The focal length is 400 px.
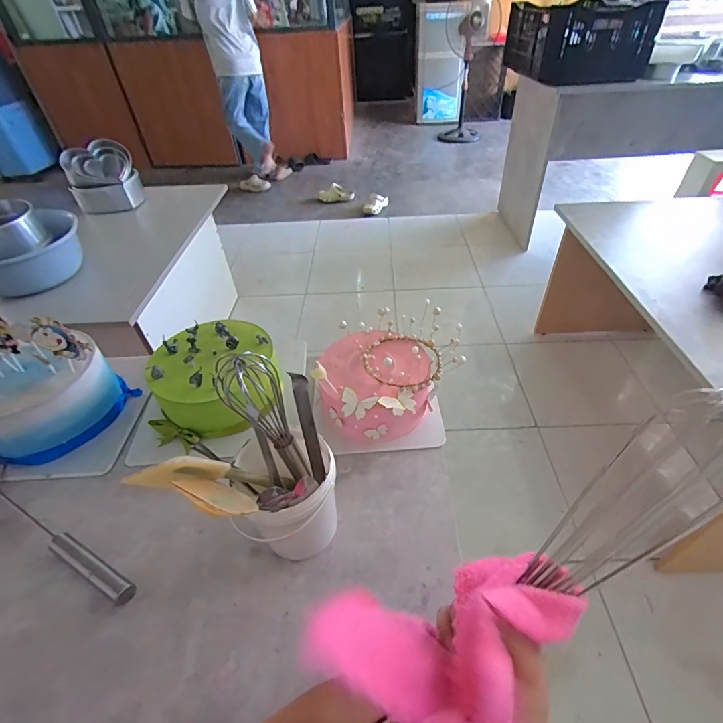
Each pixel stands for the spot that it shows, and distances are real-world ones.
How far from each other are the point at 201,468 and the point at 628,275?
3.284ft

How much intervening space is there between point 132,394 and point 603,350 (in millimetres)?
1393

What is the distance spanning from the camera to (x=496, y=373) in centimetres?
137.1

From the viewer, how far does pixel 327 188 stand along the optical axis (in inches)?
105.13

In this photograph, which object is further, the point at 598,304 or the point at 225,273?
the point at 225,273

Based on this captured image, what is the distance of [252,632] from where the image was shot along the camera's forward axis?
43.5 centimetres

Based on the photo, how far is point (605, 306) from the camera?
4.275 ft

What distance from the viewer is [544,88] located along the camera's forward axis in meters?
1.61

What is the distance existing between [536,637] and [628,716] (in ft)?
2.51

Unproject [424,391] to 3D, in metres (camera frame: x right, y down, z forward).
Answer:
(0.097, 0.047, 0.589)

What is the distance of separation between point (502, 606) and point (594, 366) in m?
1.34

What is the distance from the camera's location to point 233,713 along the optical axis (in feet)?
1.25

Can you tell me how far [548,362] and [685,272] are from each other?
1.847 feet

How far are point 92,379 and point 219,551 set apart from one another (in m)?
0.34

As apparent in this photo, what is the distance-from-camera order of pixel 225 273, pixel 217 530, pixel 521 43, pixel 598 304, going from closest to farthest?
1. pixel 217 530
2. pixel 598 304
3. pixel 225 273
4. pixel 521 43

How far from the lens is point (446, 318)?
1.66 metres

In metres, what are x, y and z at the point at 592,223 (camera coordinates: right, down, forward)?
(0.664, -0.392, 1.132)

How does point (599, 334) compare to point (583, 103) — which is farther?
point (583, 103)

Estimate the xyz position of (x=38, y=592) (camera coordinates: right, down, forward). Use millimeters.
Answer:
(-387, 279, 481)

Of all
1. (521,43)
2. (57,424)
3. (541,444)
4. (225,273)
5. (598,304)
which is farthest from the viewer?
(521,43)

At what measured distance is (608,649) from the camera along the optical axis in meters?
0.74

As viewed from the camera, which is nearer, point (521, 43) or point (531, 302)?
point (531, 302)

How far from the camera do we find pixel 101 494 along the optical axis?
0.58 meters
